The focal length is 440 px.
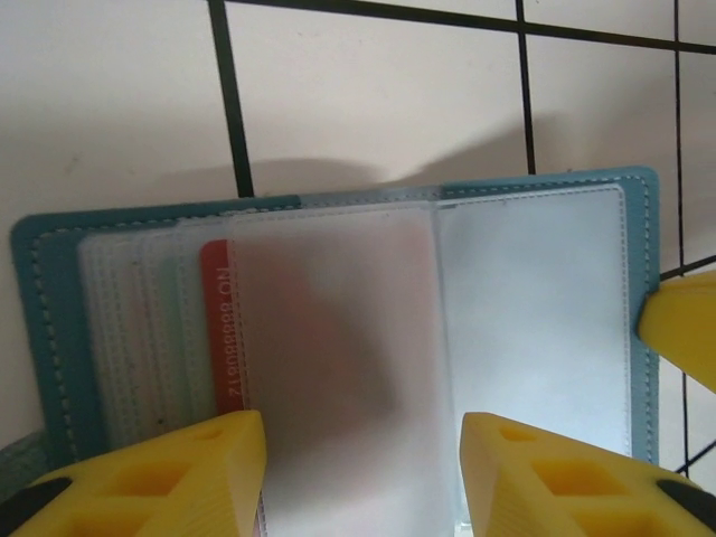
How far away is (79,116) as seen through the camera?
8.6 centimetres

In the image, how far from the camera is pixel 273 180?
0.11 m

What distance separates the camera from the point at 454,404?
12.0cm

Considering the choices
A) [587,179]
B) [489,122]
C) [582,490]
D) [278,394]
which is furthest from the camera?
[489,122]

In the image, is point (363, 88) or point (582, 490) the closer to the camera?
point (582, 490)

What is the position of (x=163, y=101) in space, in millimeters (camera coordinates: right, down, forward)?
(-41, -36, 94)

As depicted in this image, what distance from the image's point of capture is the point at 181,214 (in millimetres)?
96

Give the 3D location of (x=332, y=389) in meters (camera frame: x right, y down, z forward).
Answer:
(-0.005, 0.027, 0.100)

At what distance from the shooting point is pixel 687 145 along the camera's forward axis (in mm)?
201

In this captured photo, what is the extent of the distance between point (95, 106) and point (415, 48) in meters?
0.08

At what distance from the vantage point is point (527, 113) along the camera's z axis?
14.8 centimetres

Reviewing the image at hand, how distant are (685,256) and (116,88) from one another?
0.24 metres

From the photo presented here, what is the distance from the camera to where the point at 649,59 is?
7.15 inches

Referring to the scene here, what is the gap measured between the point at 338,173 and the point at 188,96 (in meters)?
0.04

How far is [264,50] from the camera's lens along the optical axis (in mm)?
103

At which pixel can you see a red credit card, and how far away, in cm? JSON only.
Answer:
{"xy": [218, 324], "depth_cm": 9.0}

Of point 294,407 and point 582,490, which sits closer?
point 582,490

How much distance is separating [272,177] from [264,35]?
0.108ft
